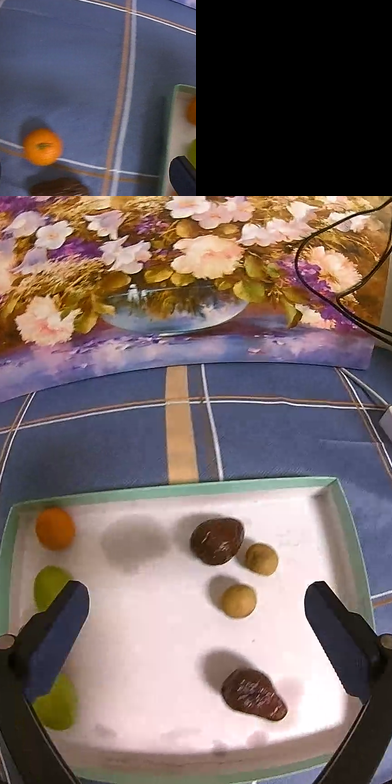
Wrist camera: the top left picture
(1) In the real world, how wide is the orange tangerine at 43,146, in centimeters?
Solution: 4 cm.
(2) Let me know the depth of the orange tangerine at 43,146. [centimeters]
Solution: 18 cm.
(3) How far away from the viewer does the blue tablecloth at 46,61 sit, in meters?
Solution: 0.24 m.
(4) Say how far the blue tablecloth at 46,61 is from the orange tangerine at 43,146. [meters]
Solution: 0.11 m.
